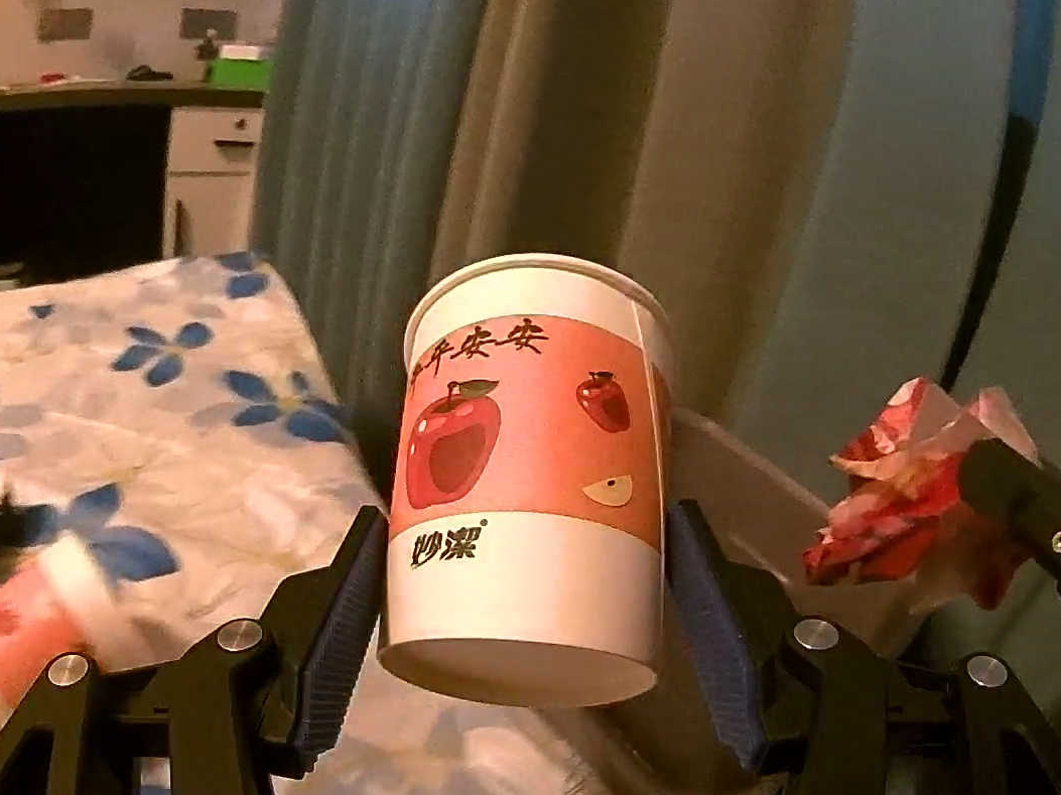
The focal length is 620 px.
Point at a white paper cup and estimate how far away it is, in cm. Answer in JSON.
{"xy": [527, 505], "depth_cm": 10.1}
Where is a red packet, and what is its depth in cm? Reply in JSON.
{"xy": [902, 523], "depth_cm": 13.4}
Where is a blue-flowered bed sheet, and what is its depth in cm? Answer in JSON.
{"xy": [163, 409], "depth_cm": 36.1}
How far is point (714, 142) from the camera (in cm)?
37.8
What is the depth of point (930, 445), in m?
0.136
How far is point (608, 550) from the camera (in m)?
0.100
